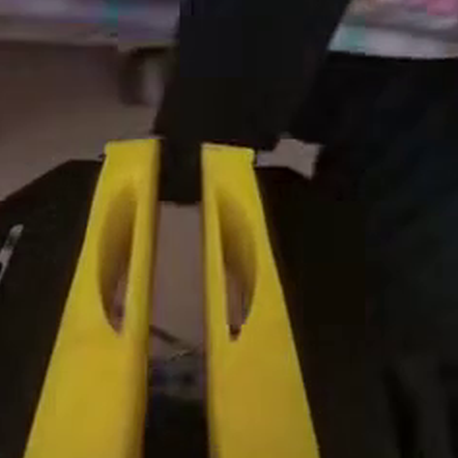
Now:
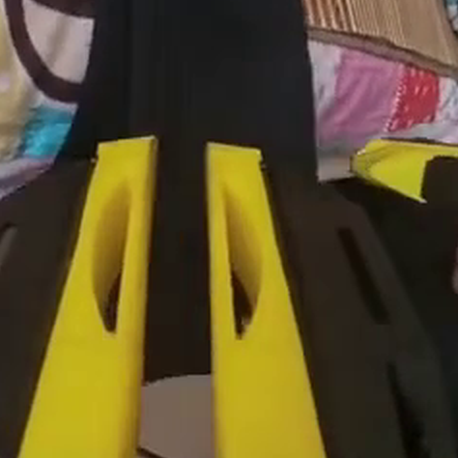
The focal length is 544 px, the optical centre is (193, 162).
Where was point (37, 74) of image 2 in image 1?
out of view
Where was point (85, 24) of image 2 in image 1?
out of view
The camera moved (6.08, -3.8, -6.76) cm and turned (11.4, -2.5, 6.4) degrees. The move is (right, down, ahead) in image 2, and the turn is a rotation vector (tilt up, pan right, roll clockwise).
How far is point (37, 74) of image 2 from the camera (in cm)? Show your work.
In image 1: out of view, so can't triangulate
Estimated depth ≈ 26.0 cm
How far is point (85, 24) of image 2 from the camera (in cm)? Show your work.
In image 1: out of view, so can't triangulate
Estimated depth ≈ 27.5 cm
